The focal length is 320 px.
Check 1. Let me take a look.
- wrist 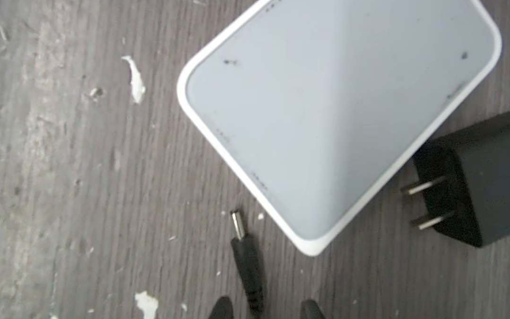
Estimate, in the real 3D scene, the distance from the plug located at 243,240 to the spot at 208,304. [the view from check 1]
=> roughly 2.5cm
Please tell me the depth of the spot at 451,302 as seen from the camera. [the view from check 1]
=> Maybe 13.7cm.
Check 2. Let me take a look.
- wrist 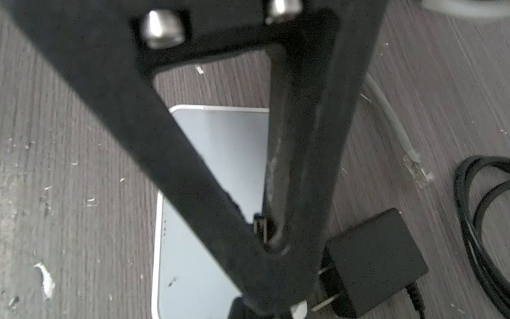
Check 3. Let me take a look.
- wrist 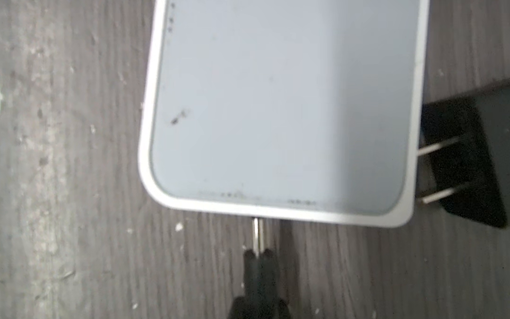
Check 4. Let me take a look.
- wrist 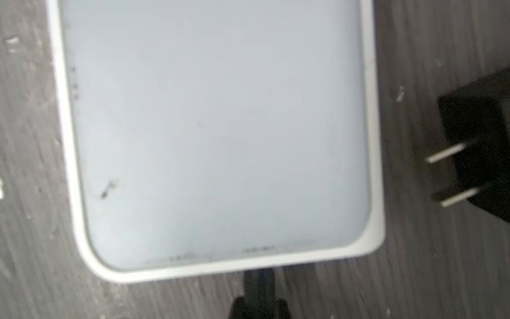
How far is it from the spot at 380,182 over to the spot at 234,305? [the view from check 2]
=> I get 15.5cm.
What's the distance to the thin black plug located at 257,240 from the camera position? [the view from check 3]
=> 9.6cm, roughly.
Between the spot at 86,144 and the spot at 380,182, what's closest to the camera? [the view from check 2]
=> Should be the spot at 86,144.
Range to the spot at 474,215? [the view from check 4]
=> It's 10.5cm away.
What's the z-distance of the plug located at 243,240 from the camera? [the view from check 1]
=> I'd say 12.2cm.
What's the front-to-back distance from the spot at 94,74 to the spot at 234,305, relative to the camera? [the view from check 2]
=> Around 3.7cm deeper.
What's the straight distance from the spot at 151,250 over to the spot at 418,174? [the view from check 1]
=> Just about 10.9cm.
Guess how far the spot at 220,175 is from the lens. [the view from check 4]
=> Its depth is about 7.8cm.
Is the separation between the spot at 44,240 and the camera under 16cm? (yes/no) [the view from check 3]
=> Yes.
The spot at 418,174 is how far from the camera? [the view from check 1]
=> I'd estimate 13.2cm.
